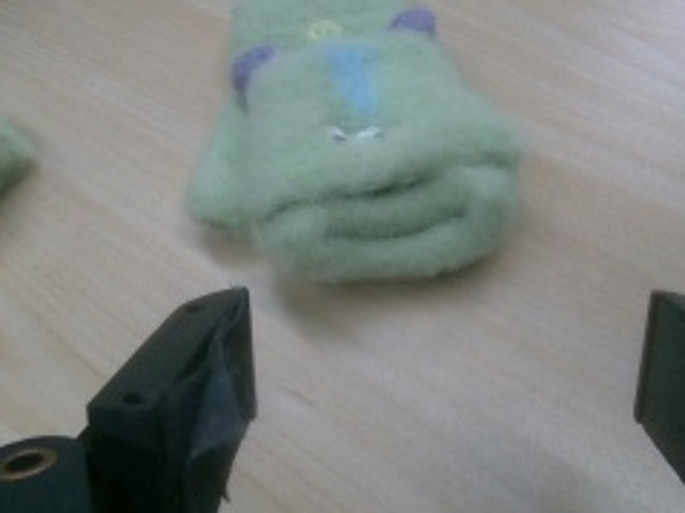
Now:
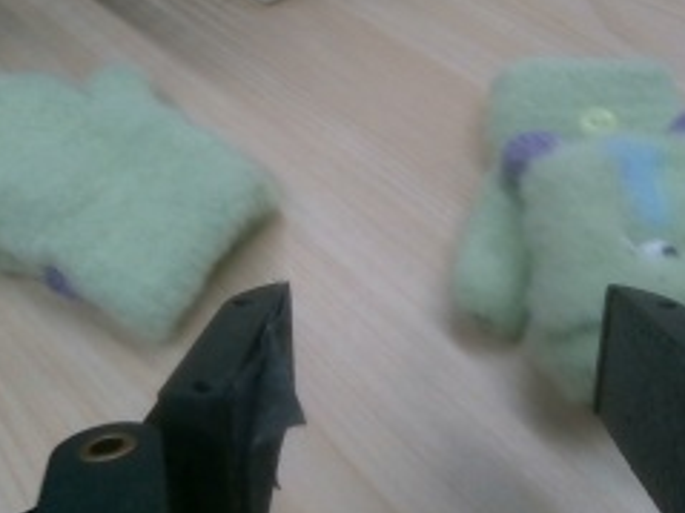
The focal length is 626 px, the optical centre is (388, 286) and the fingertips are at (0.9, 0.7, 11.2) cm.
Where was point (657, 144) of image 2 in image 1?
[370, 43]
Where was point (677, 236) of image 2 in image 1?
[385, 120]
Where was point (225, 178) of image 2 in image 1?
out of view
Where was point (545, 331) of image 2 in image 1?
[253, 216]
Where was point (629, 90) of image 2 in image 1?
[353, 1]
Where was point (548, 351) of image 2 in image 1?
[262, 236]
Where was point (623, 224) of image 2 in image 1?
[329, 115]
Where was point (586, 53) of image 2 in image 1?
out of view
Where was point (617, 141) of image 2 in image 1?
[333, 45]
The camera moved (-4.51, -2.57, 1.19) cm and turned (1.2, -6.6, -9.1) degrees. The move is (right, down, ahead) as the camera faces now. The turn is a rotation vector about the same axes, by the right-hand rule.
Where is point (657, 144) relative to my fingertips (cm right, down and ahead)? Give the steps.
Match in image 1: (370, 43)
Lens distortion: small
With the camera's turn undone = (370, 43) rotated by (-1.2, 6.6, 9.1) degrees = (479, 62)
Shift in x = 479 - 657 = -178 px
Pixels from centre = 479 - 388 = 91 px
Depth = (focal length × move right - pixels from centre × move ahead) / shift = (626 × (-4.51) - 91 × 1.19) / (-178) = (-2823.26 - 108.29) / (-178) = -2931.55 / (-178) = 16.5 cm
Right of the camera = (x - centre x) × depth / focal length = (657 - 388) × 16.5 / 626 = 7.1 cm
Down from the camera = (y - centre y) × depth / focal length = (144 - 286) × 16.5 / 626 = -3.7 cm
From the fingertips = (right, down, depth) - fingertips = (7.1, -3.7, 16.5) - (0.9, 0.7, 11.2) = (6.2, -4.4, 5.3) cm
Would the fingertips close on that exact spot? no
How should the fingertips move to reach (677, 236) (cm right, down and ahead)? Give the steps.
Match in image 1: (385, 120)
Lens distortion: small
With the camera's turn undone = (385, 120) rotated by (-1.2, 6.6, 9.1) degrees = (482, 140)
Shift in x = 482 - 677 = -195 px
Pixels from centre = 482 - 388 = 94 px
Depth = (focal length × move right - pixels from centre × move ahead) / shift = (626 × (-4.51) - 94 × 1.19) / (-195) = (-2823.26 - 111.86) / (-195) = -2935.12 / (-195) = 15.1 cm
Right of the camera = (x - centre x) × depth / focal length = (677 - 388) × 15.1 / 626 = 7.0 cm
Down from the camera = (y - centre y) × depth / focal length = (236 - 286) × 15.1 / 626 = -1.2 cm
From the fingertips = (right, down, depth) - fingertips = (7.0, -1.2, 15.1) - (0.9, 0.7, 11.2) = (6.1, -1.9, 3.9) cm
Would the fingertips close on that exact spot? no
